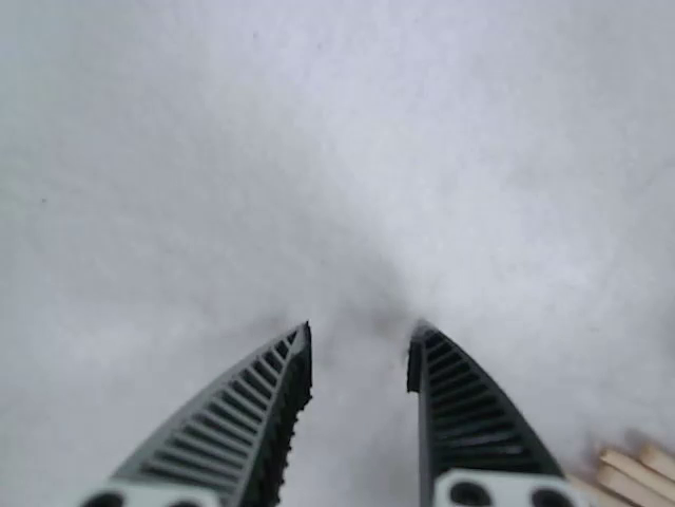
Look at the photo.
Going straight from the surface at column 259, row 307 to the surface at column 345, row 21 covers 2.7in.
The surface at column 455, row 300 and the surface at column 378, row 18 sit about 2.7in from each other.
The distance separating the surface at column 81, row 229 and the surface at column 270, row 150 is roughly 1.9in.
In this image, the depth of the surface at column 526, row 353 is roughly 4.9in.
The surface at column 455, row 300 sits 4.7in from the camera.
